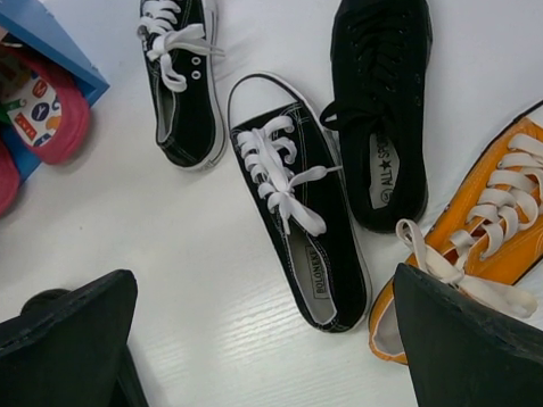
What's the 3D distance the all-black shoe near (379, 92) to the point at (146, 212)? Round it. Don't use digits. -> Twenty-eight centimetres.
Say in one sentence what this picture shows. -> Several canvas sneakers and other footwear lie on a pale surface, with two dark gripper fingers at the bottom of the view.
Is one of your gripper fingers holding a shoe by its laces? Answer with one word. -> No
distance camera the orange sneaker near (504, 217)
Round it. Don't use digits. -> Thirty centimetres.
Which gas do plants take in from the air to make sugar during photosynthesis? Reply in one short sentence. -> Plants take in carbon dioxide.
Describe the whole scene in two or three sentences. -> You are looking down at a pale surface with scattered shoes, including black sneakers with white laces, an all-black shoe and an orange sneaker with pale laces. At the left, pink-red footwear with a colourful patterned inside sits by something blue. Your two dark gripper fingers reach in from the lower corners.
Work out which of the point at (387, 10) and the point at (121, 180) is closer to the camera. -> The point at (387, 10).
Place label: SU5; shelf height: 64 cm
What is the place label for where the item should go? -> The place label is SU5.
